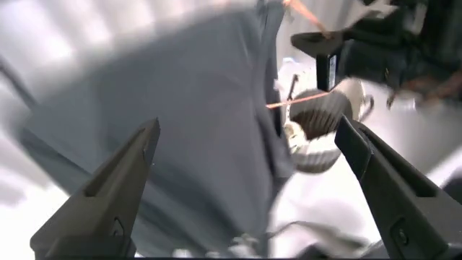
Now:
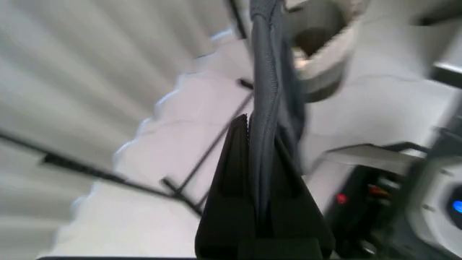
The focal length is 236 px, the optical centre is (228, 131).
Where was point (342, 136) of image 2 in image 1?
[313, 212]
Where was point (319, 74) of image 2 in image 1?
[310, 153]
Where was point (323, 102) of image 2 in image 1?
[307, 176]
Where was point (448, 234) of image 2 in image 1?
out of view
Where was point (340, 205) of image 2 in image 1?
out of view
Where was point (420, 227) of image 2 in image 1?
out of view
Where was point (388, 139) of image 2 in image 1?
[350, 231]
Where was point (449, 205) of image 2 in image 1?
out of view
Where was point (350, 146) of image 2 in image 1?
[313, 226]
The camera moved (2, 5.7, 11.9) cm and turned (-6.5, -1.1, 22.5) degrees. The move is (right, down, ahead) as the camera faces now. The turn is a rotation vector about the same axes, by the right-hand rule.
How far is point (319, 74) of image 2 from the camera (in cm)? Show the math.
Same point in image 1: (310, 153)
Lens distortion: small
Corrected for the turn = (310, 153) rotated by (6.5, 1.1, -22.5) degrees = (312, 93)
Parallax in y = 93 − 74 = 19 px
Pixels from centre = 93 − 131 = -38 px
Depth = (focal length × move down − pixels from centre × move ahead) / parallax = (236 × 5.7 − (-38) × 11.9) / 19 = (1345.2 − (-452.2)) / 19 = 1797.4 / 19 = 94.6 cm
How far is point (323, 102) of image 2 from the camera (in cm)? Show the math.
Same point in image 1: (307, 176)
Lens distortion: small
Corrected for the turn = (307, 176) rotated by (6.5, 1.1, -22.5) degrees = (317, 115)
Parallax in y = 115 − 102 = 13 px
Pixels from centre = 115 − 131 = -16 px
Depth = (focal length × move down − pixels from centre × move ahead) / parallax = (236 × 5.7 − (-16) × 11.9) / 13 = (1345.2 − (-190.4)) / 13 = 1535.6 / 13 = 118.1 cm
